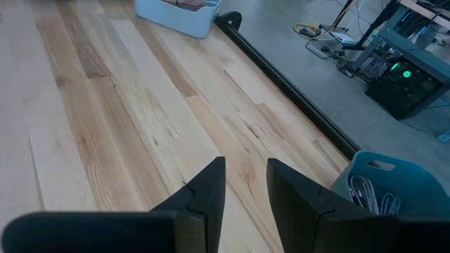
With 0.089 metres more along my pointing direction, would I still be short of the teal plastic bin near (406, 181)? Yes
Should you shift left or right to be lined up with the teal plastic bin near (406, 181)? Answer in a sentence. Relative to my fingers, the teal plastic bin near (406, 181) is on my right.
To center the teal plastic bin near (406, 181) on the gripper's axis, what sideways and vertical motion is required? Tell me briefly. Move 0.276 metres right and 0.151 metres down.
